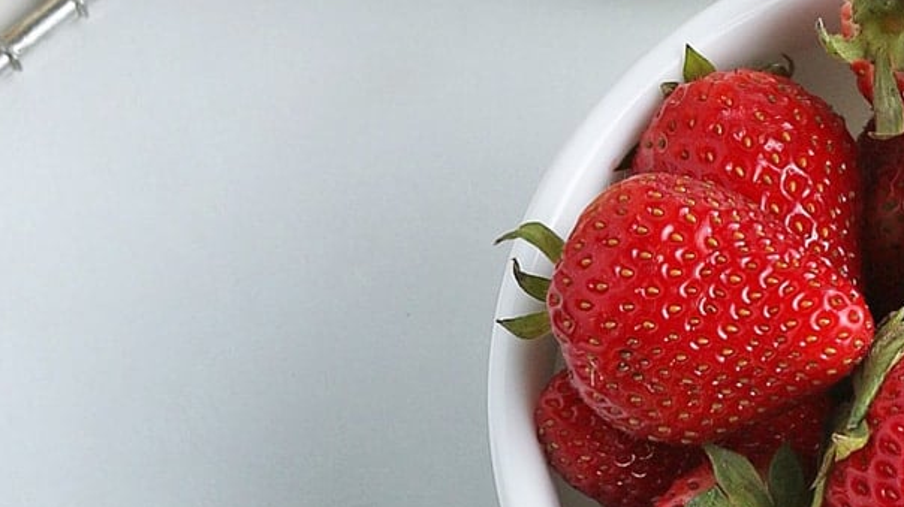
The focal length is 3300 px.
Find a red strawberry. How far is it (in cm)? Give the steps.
Position in the image: (695, 308)
Opposite edges: (515, 234), (864, 352)
Size in pixels = √((864 − 515)² + (352 − 234)²) = 368 px
Actual size ≈ 4.4 cm
Distance = focal length × actual size ÷ size in pixels = 3300 × 4.4 ÷ 368 = 39.5 cm
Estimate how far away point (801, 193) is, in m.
0.407
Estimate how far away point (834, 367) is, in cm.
39.2
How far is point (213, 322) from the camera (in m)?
0.496
